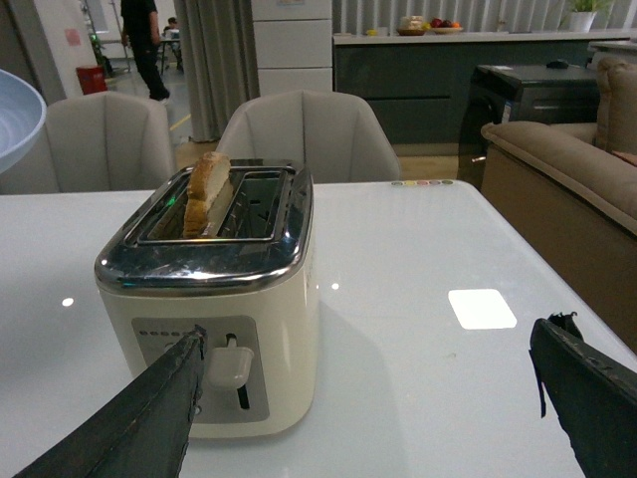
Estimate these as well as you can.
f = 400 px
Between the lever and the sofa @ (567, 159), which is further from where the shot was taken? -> The sofa
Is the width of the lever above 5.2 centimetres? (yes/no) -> No
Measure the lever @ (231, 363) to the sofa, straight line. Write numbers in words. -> One hundred thirty centimetres
